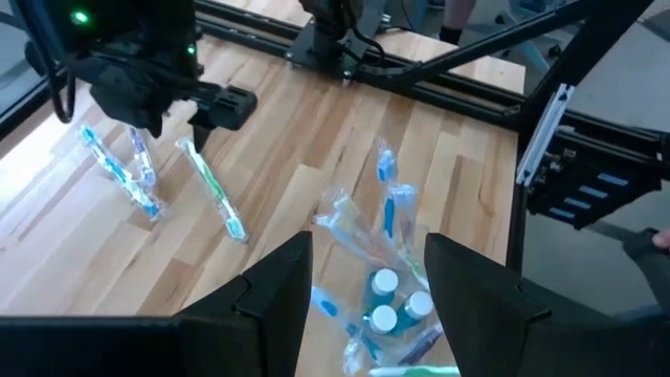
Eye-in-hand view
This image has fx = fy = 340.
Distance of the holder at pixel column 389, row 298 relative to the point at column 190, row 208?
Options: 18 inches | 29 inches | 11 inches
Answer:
11 inches
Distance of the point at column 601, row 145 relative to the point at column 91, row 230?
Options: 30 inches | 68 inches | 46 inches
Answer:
30 inches
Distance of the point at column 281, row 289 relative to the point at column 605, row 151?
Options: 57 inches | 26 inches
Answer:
26 inches
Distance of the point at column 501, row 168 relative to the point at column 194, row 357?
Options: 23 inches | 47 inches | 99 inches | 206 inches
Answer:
23 inches
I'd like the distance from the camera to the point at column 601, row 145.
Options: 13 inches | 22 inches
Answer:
22 inches
